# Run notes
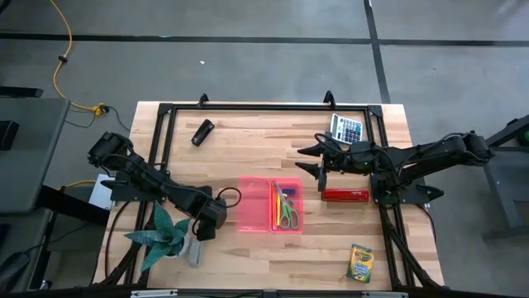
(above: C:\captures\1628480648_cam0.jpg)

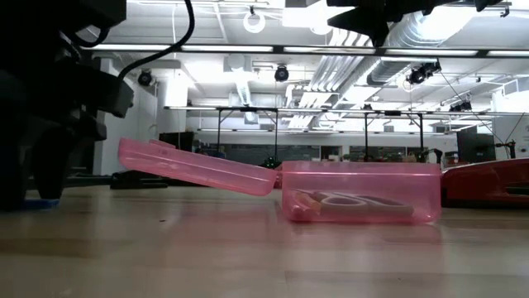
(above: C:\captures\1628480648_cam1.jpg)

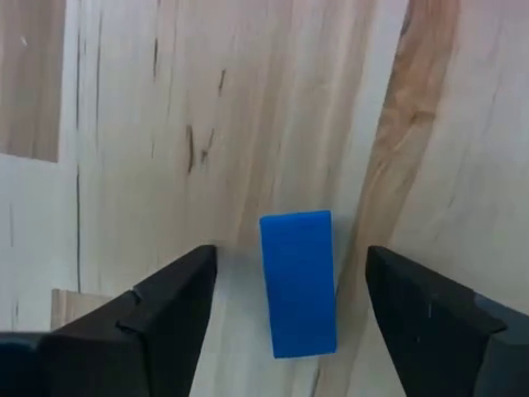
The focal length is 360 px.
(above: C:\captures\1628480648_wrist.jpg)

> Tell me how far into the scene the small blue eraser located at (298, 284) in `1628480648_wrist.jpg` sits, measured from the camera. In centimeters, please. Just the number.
10.9
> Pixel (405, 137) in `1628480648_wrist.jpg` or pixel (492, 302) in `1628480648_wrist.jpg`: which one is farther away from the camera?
pixel (405, 137) in `1628480648_wrist.jpg`
